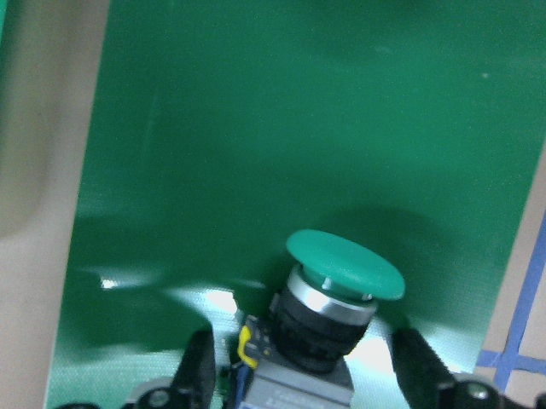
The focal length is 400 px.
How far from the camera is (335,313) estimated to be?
4.64 inches

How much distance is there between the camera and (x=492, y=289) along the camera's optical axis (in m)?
0.14

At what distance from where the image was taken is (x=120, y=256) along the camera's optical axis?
13.1 cm

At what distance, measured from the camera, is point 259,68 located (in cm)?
12.8

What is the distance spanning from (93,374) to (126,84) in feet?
0.32

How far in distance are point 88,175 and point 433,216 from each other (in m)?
0.12

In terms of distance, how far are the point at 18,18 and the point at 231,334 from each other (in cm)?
16.9

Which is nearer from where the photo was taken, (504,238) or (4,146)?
(504,238)

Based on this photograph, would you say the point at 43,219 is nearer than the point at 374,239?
No

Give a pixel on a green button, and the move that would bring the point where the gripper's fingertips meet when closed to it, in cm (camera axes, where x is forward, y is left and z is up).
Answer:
(344, 263), offset (-4.0, -0.9, 4.0)

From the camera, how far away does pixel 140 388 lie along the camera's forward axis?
0.13 meters

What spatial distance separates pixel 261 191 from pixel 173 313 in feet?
0.17

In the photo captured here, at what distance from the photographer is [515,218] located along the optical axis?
14.0 cm

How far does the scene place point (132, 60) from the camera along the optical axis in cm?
12.2

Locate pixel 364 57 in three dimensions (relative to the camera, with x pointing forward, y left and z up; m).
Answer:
(0.131, -0.030, 0.048)

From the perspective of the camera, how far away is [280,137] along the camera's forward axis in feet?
0.43

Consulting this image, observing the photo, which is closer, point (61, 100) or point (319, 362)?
point (319, 362)

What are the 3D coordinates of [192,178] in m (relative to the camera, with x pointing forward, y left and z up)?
(0.130, 0.027, 0.009)
